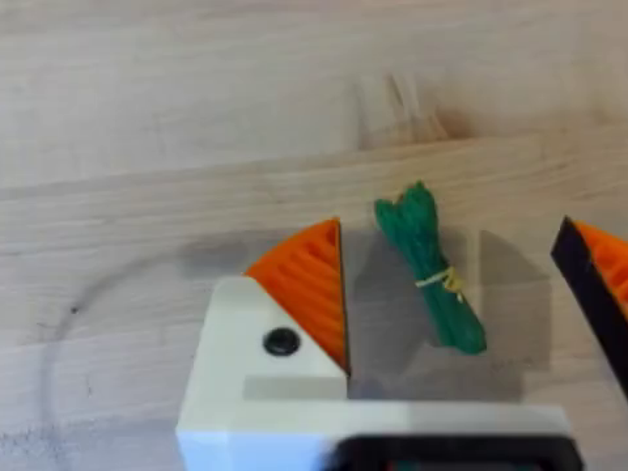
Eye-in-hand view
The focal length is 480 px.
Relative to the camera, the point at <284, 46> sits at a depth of 19 centimeters.
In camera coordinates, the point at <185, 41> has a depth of 19 centimeters.
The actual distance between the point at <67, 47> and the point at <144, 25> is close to 3 centimeters.
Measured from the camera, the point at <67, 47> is 18 centimeters away.
